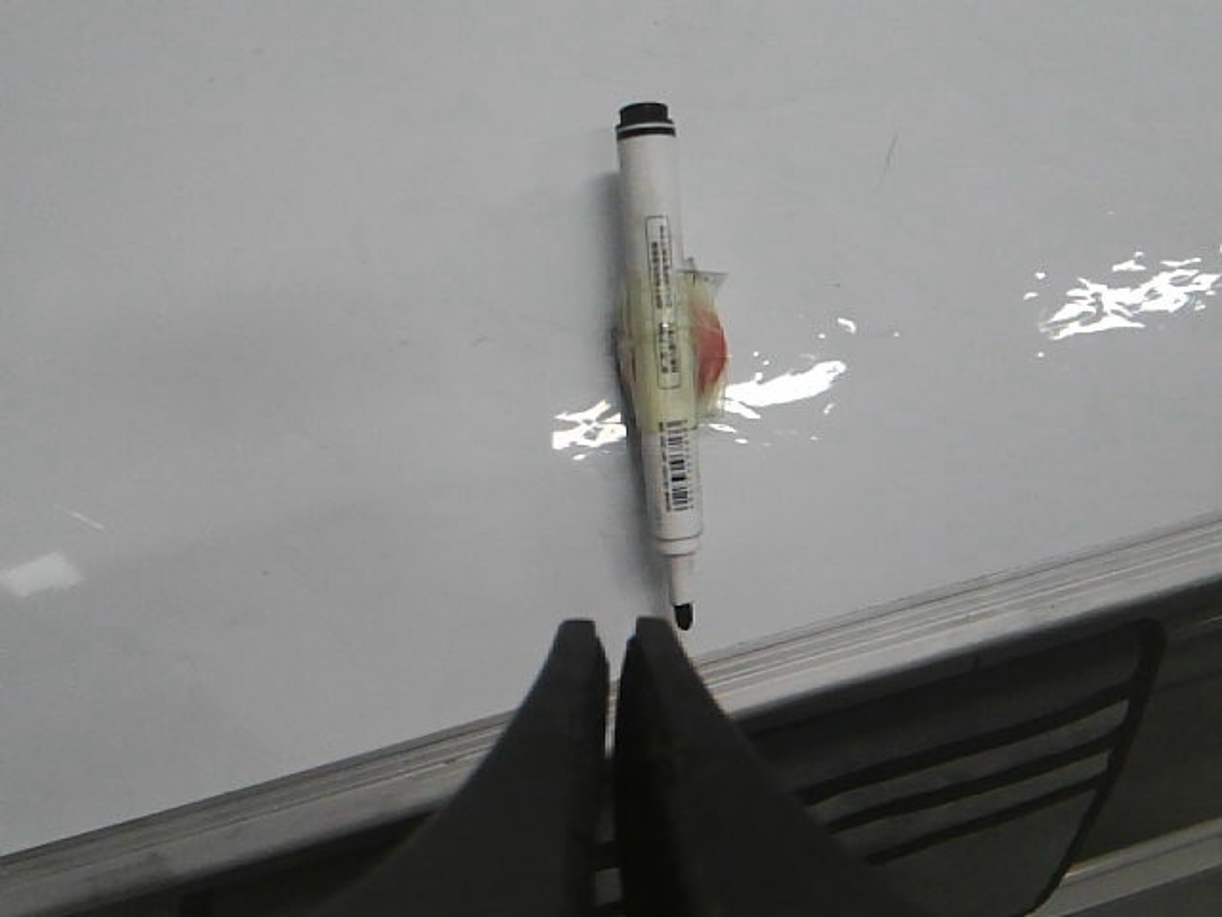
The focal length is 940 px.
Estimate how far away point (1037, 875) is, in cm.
52.9
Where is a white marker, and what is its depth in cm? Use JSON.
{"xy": [655, 323], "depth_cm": 24.1}
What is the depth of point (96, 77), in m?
0.249
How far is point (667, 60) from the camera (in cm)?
26.6
